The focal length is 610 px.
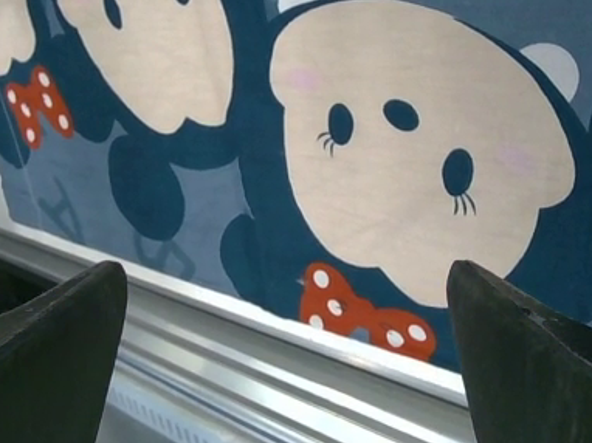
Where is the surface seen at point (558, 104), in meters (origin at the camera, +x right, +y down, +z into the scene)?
(0.087, -0.039, 0.198)

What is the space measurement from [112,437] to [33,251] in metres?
0.198

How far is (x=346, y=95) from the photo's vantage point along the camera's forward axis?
0.251 m

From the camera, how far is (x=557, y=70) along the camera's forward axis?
194 mm

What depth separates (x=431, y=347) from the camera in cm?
28.3

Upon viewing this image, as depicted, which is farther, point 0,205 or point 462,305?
point 0,205

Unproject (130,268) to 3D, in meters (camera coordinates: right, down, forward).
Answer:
(-0.118, 0.033, 0.439)

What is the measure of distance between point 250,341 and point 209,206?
95 mm

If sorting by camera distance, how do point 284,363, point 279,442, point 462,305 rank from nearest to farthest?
1. point 462,305
2. point 284,363
3. point 279,442

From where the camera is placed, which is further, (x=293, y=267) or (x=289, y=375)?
(x=289, y=375)

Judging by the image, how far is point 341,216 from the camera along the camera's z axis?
0.929 feet

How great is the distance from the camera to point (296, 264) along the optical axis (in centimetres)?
31.8

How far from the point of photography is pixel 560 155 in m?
0.205

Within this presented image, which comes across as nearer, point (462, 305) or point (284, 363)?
point (462, 305)

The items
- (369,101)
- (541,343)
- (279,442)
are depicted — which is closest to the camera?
(541,343)

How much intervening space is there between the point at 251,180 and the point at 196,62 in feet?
0.214

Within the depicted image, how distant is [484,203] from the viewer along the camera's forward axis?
9.16 inches

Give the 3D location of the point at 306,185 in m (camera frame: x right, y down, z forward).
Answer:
(0.005, -0.018, 0.288)

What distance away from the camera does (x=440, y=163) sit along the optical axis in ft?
0.778

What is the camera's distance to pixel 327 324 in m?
0.323

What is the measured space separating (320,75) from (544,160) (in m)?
0.098

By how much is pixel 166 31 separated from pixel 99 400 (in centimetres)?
21.8

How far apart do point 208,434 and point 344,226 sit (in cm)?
25.8
